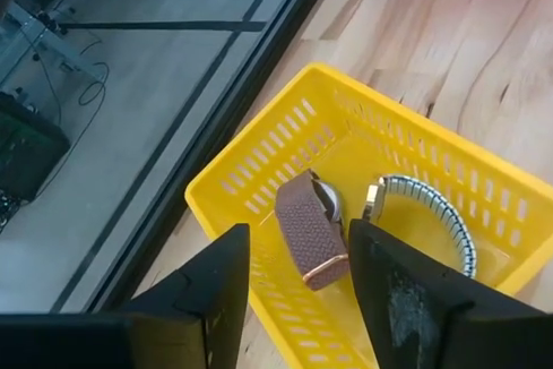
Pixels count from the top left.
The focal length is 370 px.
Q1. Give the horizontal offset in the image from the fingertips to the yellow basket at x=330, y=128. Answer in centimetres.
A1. 2.9cm to the right.

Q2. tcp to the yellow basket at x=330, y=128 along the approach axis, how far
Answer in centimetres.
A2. 13.8cm.

